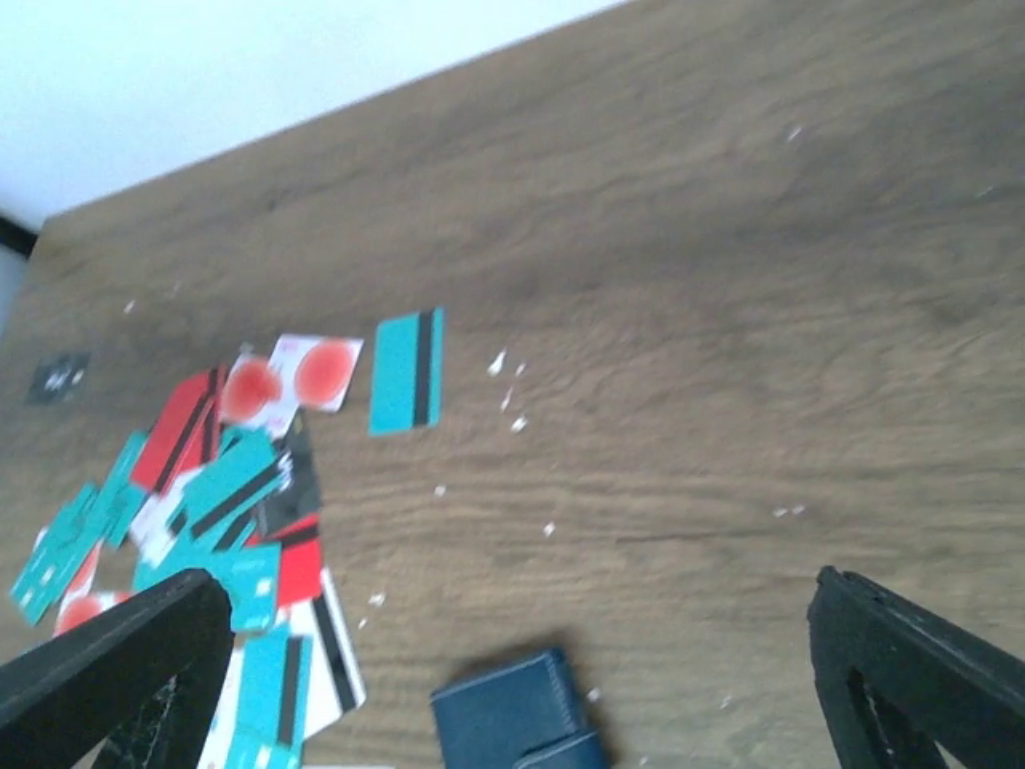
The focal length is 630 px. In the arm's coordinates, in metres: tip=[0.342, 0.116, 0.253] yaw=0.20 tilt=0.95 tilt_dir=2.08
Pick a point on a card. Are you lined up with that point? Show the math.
Card: at (407, 345)
Going straight down, the gripper lands at: (718, 659)
Offset right in the picture ~ -0.182 m
Offset up in the picture ~ 0.202 m
Picture right, in the arm's axes = (cos(yaw), sin(yaw)) = (cos(0.20), sin(0.20)) = (0.980, 0.199)
Picture up, in the arm's axes = (-sin(yaw), cos(yaw)) = (-0.199, 0.980)
Move = offset right * picture right + offset up * picture up = -0.182 * (0.980, 0.199) + 0.202 * (-0.199, 0.980) = (-0.219, 0.162) m
Target = tip + move = (0.342, 0.116) + (-0.219, 0.162) = (0.123, 0.278) m
Distance to move = sqrt((-0.219)**2 + 0.162**2) = 0.272 m
Lined up (within 0.02 m)? 0.272 >= 0.02, so no
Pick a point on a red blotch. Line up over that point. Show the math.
Red blotch: at (325, 369)
Going straight down, the gripper lands at: (718, 659)
Offset right in the picture ~ -0.254 m
Offset up in the picture ~ 0.198 m
Picture right, in the arm's axes = (cos(yaw), sin(yaw)) = (cos(0.20), sin(0.20)) = (0.980, 0.199)
Picture up, in the arm's axes = (-sin(yaw), cos(yaw)) = (-0.199, 0.980)
Move = offset right * picture right + offset up * picture up = -0.254 * (0.980, 0.199) + 0.198 * (-0.199, 0.980) = (-0.288, 0.143) m
Target = tip + move = (0.342, 0.116) + (-0.288, 0.143) = (0.054, 0.259) m
Distance to move = sqrt((-0.288)**2 + 0.143**2) = 0.322 m
Lined up to begin with (within 0.02 m)? 0.322 >= 0.02, so no
